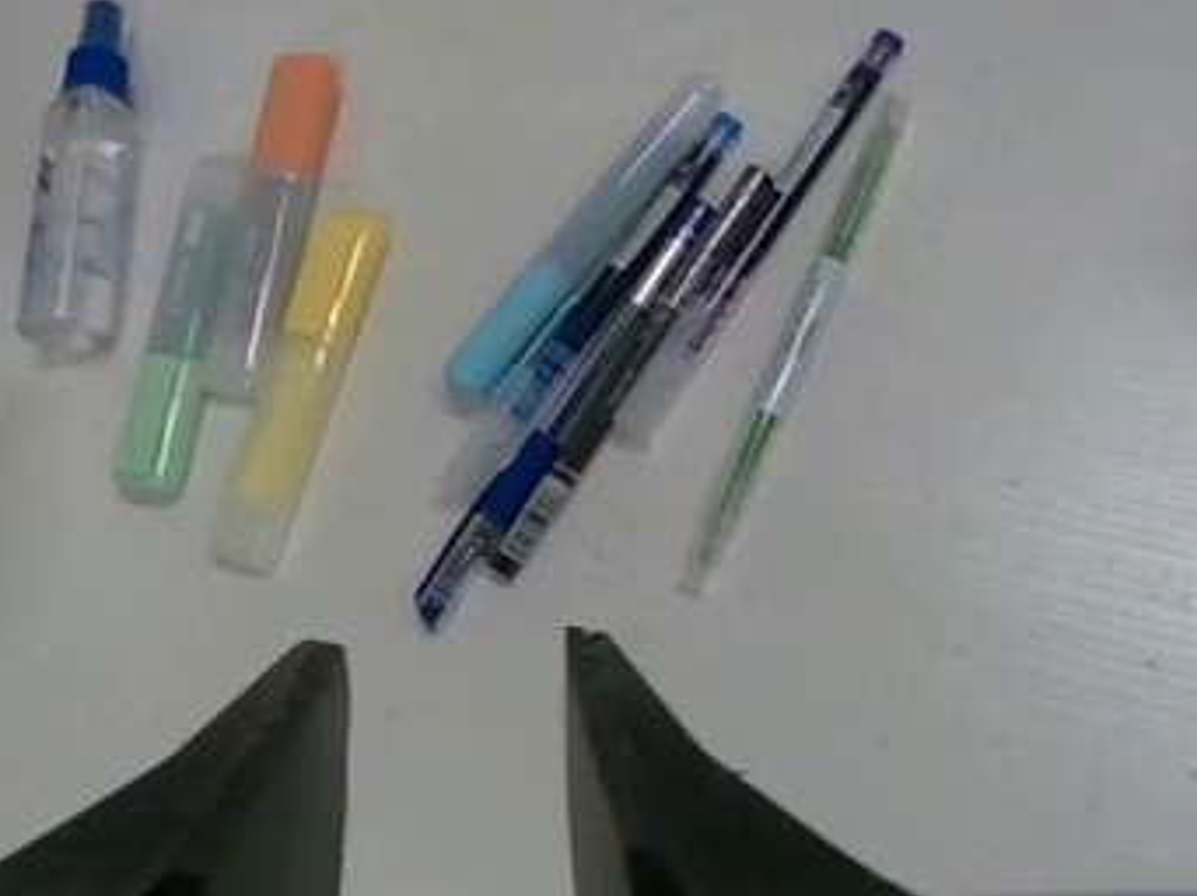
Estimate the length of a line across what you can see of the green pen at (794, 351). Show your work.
Real size ~ 15.5 cm
Edges: (694, 592), (901, 98)
Size in the image = sqrt((901 - 694)**2 + (592 - 98)**2) = 536 px
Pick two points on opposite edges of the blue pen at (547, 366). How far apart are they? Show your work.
Real size ~ 14.3 cm
Edges: (447, 503), (732, 117)
Size in the image = sqrt((732 - 447)**2 + (503 - 117)**2) = 480 px
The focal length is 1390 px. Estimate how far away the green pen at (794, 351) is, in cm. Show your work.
Depth = focal length * real size / size in the image = 1390 * 15.5 / 536 = 40.2 cm
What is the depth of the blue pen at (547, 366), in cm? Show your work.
Depth = focal length * real size / size in the image = 1390 * 14.3 / 480 = 41.4 cm
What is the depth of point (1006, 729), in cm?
34.9
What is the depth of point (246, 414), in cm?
45.1
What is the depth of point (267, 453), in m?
0.43
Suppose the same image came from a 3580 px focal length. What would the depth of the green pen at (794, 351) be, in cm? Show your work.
Depth = focal length * real size / size in the image = 3580 * 15.5 / 536 = 103.5 cm
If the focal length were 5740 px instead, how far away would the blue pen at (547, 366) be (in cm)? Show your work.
Depth = focal length * real size / size in the image = 5740 * 14.3 / 480 = 171.0 cm
